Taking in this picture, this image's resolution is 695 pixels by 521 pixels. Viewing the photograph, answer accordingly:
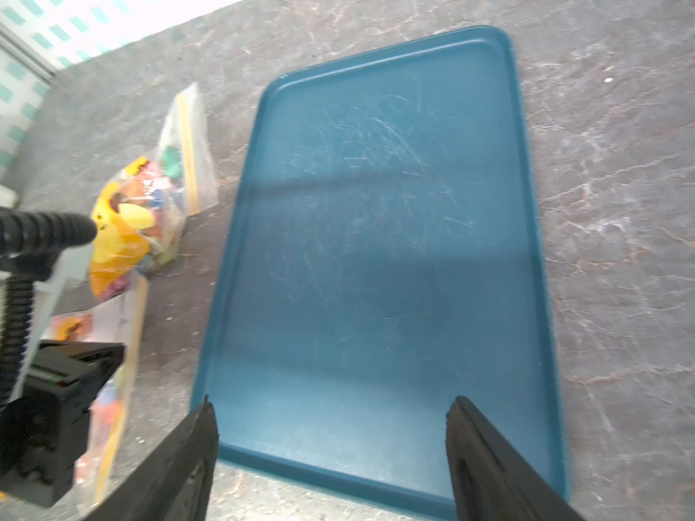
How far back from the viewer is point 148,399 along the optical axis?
28.7 centimetres

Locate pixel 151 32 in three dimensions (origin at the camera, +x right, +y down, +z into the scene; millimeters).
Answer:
(-374, -404, 550)

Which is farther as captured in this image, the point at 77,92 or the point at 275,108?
the point at 77,92

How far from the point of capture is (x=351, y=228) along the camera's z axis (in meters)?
0.284

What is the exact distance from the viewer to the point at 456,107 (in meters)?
0.297

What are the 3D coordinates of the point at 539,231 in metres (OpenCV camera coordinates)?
(0.139, -0.020, 0.233)

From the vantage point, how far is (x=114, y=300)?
34.3cm

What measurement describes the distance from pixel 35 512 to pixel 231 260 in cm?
28.6

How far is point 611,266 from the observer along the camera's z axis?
0.728 feet

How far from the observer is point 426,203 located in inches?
10.73

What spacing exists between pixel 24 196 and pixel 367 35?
60.4 centimetres

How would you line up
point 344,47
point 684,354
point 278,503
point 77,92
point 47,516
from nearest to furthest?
point 684,354, point 278,503, point 47,516, point 344,47, point 77,92

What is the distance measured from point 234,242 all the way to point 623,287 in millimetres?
320

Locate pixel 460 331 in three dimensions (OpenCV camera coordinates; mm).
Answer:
(81, 48, 231)

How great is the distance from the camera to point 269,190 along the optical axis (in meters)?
0.328

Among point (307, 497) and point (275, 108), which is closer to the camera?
point (307, 497)

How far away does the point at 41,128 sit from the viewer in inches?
21.71

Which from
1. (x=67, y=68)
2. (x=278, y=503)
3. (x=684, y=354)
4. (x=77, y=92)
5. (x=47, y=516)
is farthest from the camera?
(x=67, y=68)

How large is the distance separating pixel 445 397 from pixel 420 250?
104 millimetres

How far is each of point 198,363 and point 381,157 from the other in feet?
0.819

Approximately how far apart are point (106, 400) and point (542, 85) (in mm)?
500

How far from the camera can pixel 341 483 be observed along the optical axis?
0.221 meters

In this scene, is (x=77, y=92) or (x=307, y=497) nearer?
(x=307, y=497)
